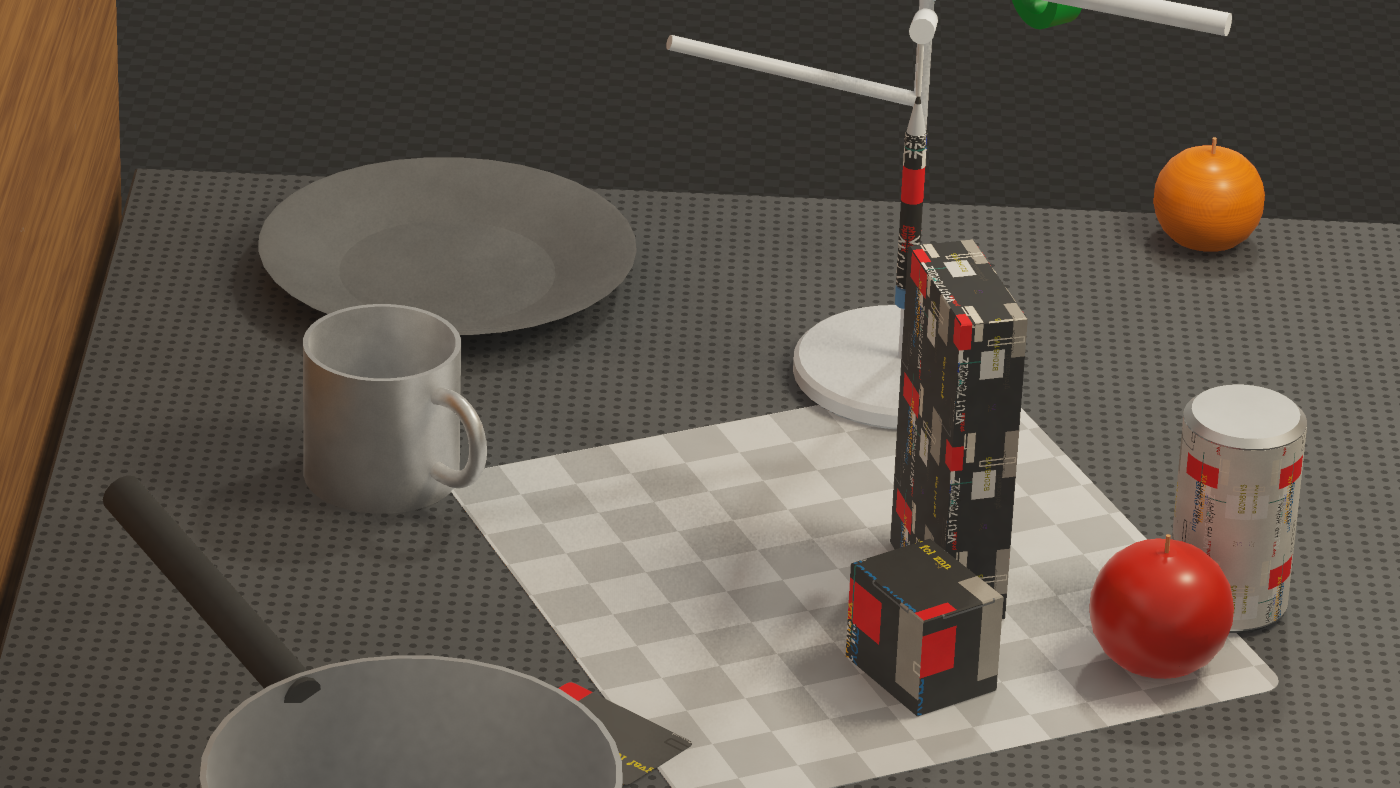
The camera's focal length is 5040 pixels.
the can seen at [1243, 493] distance from the plate seen at [449, 242]:
0.61m
depth of the box seen at [959, 409]:
2.66m
est. distance the spot at pixel [425, 576] to the marker seen at [911, 195]:
0.34m
3D distance between the spot at pixel [926, 104] and the box seen at [959, 409]:
0.27m
distance the spot at pixel [1206, 88] to the spot at pixel [533, 745]:
2.71m
